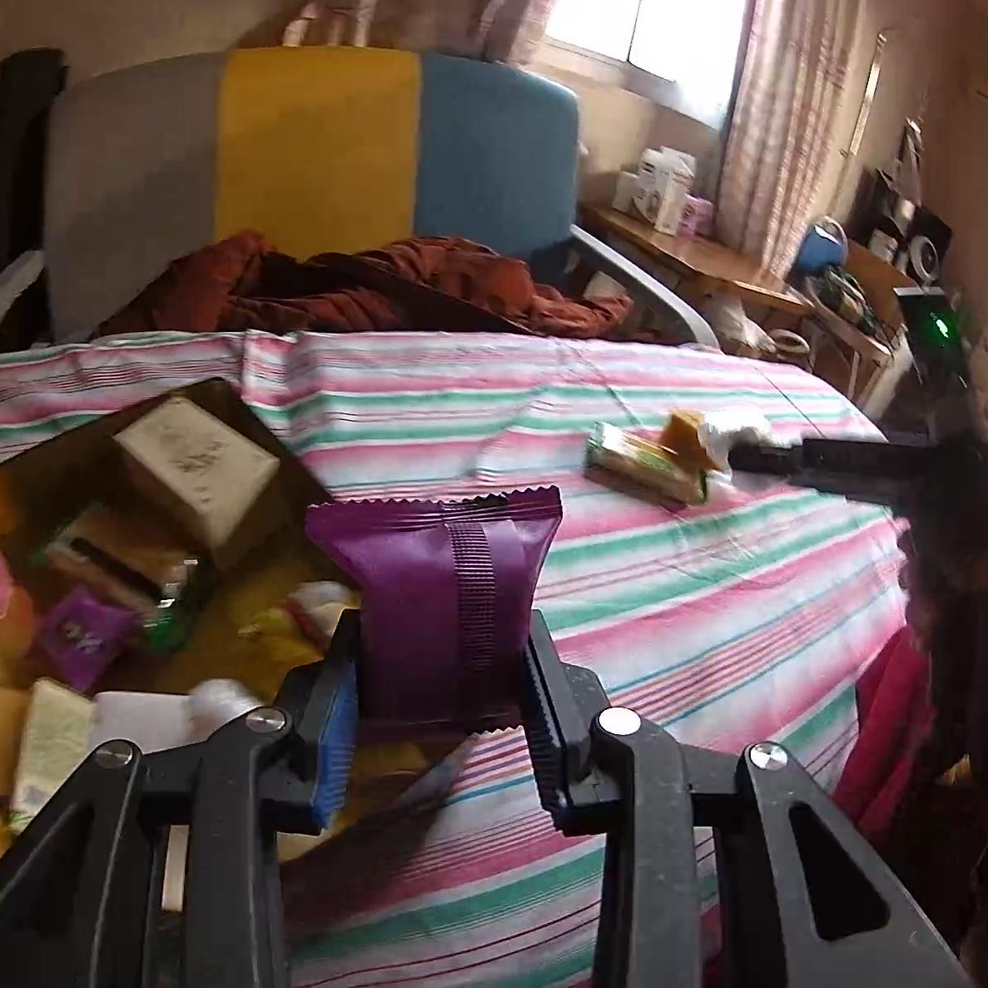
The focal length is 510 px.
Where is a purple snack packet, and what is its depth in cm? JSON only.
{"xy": [449, 576], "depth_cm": 10.5}
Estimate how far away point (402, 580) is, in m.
0.104
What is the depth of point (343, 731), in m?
0.084
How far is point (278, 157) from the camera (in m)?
0.778
